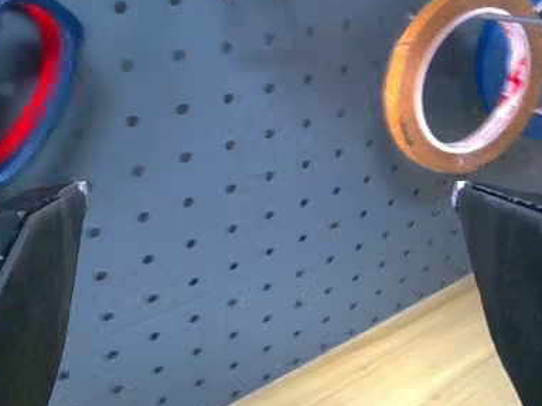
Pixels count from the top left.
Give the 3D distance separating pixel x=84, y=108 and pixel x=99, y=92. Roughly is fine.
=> 1 cm
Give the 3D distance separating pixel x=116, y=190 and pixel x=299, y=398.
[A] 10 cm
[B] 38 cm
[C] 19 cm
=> C
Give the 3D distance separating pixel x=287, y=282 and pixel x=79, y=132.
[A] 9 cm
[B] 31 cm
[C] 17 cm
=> C
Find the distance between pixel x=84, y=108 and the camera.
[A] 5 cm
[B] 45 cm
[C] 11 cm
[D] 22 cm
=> D
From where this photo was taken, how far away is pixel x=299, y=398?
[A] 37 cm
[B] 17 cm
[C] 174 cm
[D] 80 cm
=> A
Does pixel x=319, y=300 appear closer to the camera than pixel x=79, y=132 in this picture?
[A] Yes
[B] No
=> B
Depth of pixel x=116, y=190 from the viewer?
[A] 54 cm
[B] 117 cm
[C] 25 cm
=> C
